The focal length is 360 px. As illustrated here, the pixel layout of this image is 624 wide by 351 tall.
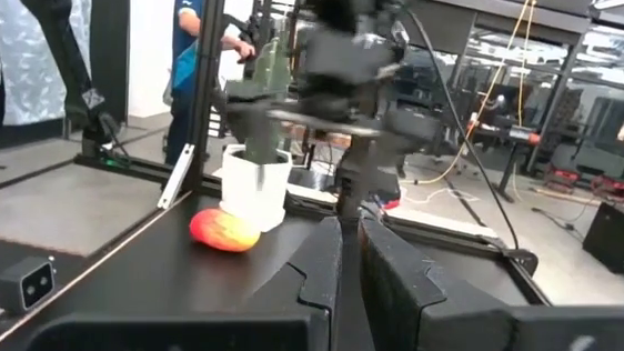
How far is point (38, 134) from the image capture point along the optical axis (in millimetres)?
2904

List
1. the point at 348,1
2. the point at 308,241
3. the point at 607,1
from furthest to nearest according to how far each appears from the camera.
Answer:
the point at 607,1 → the point at 348,1 → the point at 308,241

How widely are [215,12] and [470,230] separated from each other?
0.745 meters

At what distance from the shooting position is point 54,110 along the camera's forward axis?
2923mm

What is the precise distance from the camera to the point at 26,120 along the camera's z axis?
2732 mm

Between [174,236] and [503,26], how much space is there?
4415 mm

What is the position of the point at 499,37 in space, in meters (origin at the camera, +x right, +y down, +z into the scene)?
(2.097, -1.547, 3.952)

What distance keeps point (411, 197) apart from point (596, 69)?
2791 mm

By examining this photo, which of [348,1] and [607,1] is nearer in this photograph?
[348,1]

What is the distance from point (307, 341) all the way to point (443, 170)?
4710 mm

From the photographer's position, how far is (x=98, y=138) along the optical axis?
0.803m

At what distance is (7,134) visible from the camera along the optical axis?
266.4 centimetres

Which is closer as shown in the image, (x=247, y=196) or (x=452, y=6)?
(x=247, y=196)

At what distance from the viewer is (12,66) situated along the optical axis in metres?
2.551

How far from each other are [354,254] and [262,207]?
19.4 cm

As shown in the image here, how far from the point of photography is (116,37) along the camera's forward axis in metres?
3.362

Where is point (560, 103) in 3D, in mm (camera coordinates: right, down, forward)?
(2971, -856, 4197)

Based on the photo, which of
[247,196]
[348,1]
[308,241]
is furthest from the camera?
[247,196]

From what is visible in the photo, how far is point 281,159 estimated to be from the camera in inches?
27.92

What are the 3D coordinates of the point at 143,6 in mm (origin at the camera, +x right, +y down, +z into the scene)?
(-1605, -1618, 3474)

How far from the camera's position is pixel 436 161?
15.067 ft

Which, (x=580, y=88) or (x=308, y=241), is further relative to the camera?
(x=580, y=88)

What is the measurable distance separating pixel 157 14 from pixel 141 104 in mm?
904
